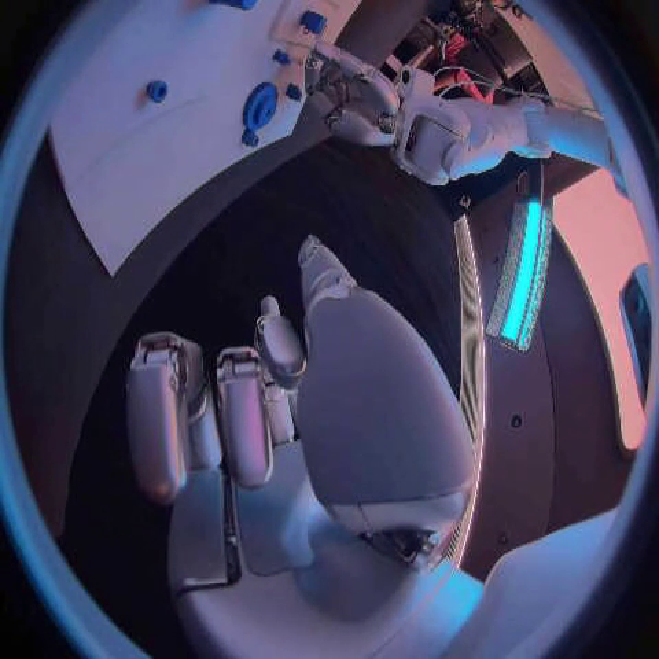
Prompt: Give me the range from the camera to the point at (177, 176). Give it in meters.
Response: 0.146 m.

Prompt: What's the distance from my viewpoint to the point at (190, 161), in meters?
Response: 0.149 m.

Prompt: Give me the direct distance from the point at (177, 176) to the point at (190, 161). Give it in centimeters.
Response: 2.0 cm.

